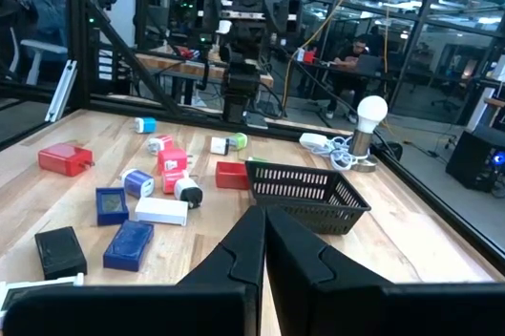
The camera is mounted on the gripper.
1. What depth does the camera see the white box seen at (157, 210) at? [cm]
38.0
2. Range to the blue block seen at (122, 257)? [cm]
30.0
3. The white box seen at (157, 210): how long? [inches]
2.4
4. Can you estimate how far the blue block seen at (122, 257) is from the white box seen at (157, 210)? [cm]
8.9
